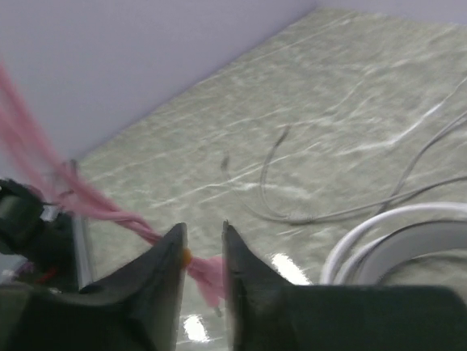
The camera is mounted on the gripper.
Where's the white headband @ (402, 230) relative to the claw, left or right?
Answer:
right
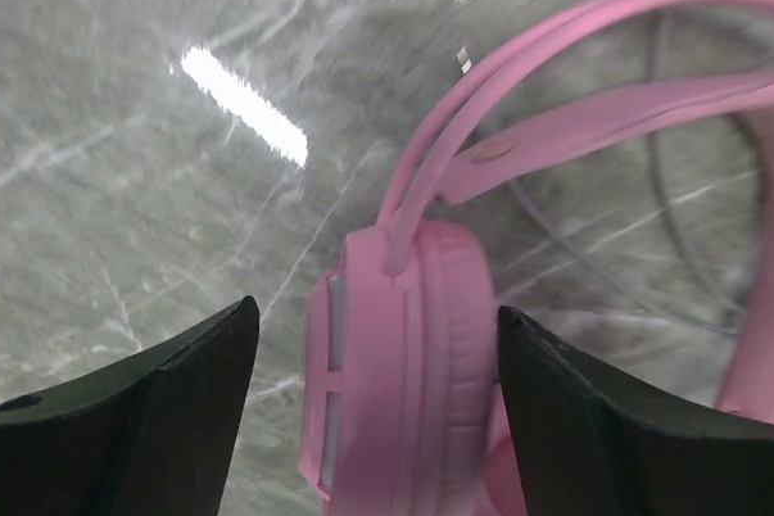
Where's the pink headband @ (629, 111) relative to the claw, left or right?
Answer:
right
